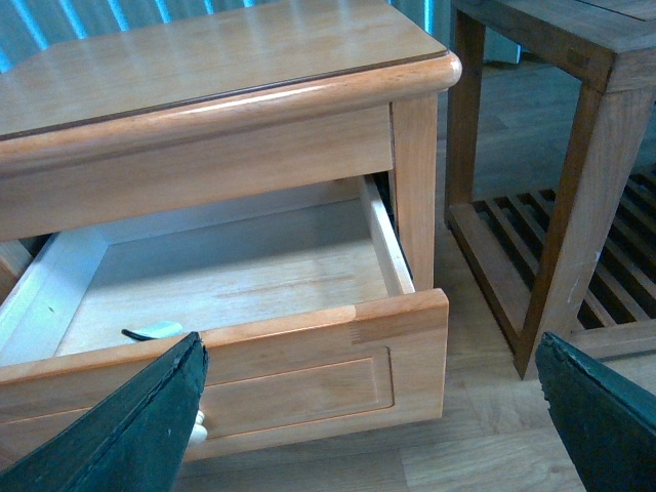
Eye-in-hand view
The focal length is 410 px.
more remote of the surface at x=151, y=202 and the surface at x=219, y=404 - The surface at x=151, y=202.
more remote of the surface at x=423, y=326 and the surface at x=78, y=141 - The surface at x=78, y=141.
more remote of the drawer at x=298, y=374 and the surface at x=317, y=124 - The surface at x=317, y=124.
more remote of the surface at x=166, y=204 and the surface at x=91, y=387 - The surface at x=166, y=204.
